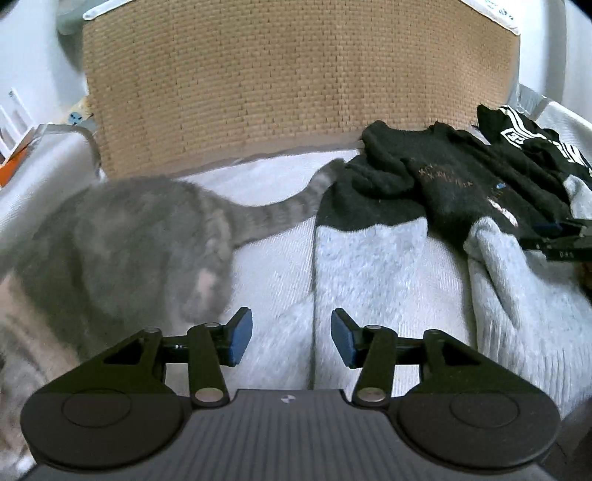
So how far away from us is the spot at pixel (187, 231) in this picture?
The distance between the lens and the spot at pixel (187, 231) is 21.8 cm.
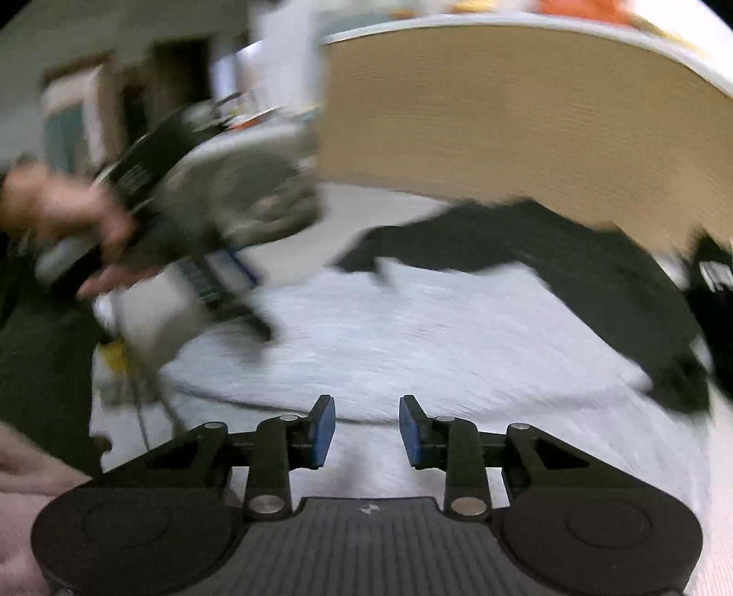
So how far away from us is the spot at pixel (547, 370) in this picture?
The distance between the lens and the spot at pixel (547, 370) is 27.1 cm.
